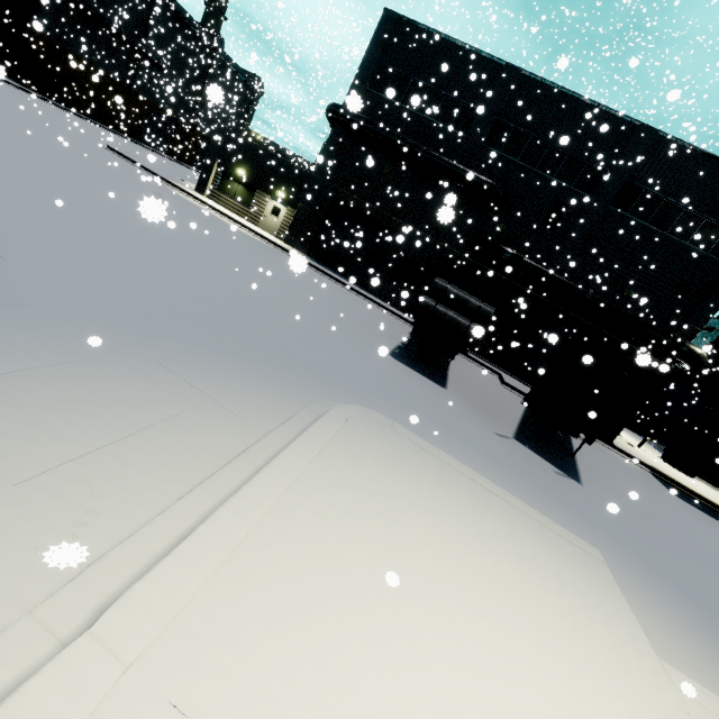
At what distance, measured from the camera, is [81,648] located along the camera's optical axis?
2002 mm

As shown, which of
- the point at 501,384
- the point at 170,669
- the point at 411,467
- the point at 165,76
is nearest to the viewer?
the point at 170,669

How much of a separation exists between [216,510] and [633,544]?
960cm

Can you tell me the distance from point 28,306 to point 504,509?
7.87 metres

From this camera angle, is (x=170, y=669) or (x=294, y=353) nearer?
(x=170, y=669)

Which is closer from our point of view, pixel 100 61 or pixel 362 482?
pixel 362 482

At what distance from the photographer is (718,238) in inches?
764

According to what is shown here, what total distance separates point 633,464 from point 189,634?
2121 centimetres

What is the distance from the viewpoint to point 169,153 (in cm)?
5103

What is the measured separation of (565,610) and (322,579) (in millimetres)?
3388

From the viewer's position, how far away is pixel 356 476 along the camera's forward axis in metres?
4.78

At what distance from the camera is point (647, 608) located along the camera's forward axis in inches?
239

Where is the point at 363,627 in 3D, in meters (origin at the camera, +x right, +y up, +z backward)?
(0.03, -2.21, -2.96)

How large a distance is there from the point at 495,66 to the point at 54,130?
25631 mm

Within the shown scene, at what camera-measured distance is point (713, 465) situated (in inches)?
600

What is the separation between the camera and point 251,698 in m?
2.20

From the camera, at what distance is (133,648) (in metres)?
2.11

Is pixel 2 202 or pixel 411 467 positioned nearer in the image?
pixel 411 467

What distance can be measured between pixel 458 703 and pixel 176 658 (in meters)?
2.16

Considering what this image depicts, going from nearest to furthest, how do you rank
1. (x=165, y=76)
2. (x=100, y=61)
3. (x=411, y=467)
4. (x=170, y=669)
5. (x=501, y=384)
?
(x=170, y=669) < (x=411, y=467) < (x=501, y=384) < (x=100, y=61) < (x=165, y=76)

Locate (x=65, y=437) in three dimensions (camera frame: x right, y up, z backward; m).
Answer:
(-2.84, -0.75, -3.47)

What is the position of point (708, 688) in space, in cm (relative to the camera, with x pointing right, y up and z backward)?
(482, -454, -497)

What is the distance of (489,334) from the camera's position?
23.2 metres
